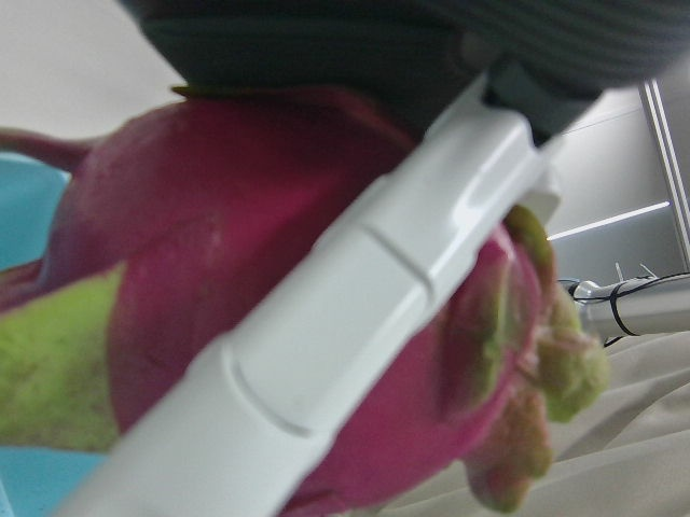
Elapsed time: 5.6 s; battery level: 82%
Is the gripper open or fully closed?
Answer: Open, around something
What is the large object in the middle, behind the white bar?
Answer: It is a pink dragon fruit with green-tipped scales.
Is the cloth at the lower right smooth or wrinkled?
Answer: Wrinkled
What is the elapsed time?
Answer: The elapsed time is 5.6 s.
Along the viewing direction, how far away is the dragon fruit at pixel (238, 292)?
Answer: About 8.1 cm.
